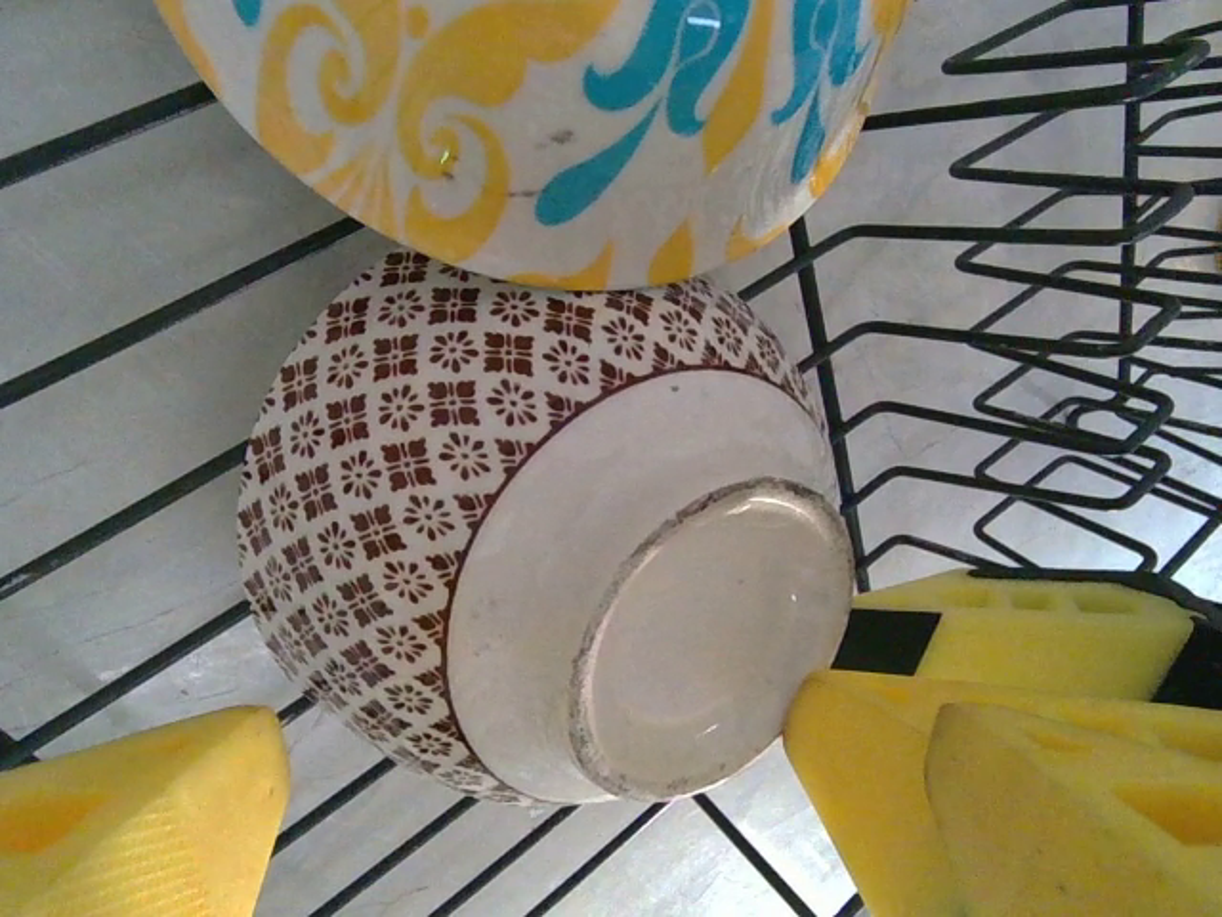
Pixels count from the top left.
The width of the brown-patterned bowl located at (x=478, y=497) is 9 cm.
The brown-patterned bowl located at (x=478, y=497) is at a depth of 9 cm.
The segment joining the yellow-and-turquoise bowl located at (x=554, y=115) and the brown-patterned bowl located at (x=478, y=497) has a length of 5 cm.
